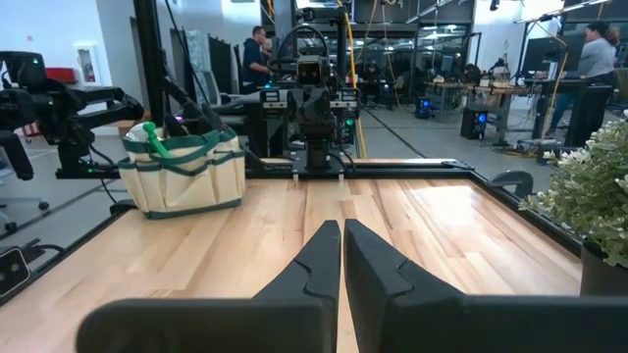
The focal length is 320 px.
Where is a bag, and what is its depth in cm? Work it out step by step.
Pixel: (183, 184)
Edge pixels: (123, 181), (243, 168)
Apparent size = √((243 - 123)² + (181 - 168)²) = 121 px
Actual size ≈ 19.8 cm
Depth = focal length × actual size / apparent size = 320 × 19.8 / 121 = 52.4 cm
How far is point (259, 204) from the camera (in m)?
0.617
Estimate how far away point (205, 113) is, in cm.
62.1
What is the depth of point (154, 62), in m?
0.678
